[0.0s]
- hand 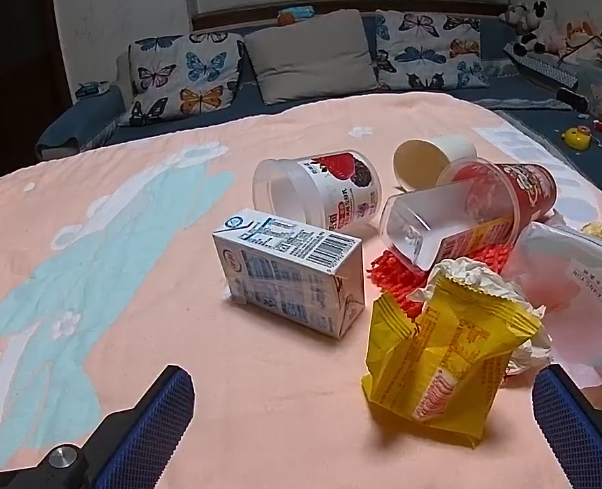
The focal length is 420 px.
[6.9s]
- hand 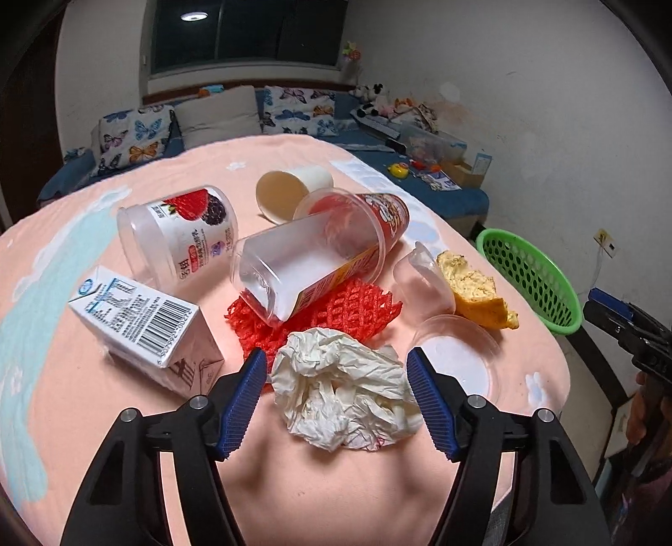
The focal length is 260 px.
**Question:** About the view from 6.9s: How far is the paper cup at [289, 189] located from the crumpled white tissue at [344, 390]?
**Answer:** 0.213 m

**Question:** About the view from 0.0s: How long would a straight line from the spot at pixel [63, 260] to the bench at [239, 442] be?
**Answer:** 0.324 m

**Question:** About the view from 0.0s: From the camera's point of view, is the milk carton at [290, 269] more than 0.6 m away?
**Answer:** no

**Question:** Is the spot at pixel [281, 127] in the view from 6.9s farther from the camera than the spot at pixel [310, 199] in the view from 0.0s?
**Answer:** yes

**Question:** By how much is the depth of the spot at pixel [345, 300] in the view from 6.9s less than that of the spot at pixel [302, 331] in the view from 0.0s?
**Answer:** 0.118 m

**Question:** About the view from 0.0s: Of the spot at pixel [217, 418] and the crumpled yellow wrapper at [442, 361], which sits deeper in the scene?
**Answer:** the spot at pixel [217, 418]

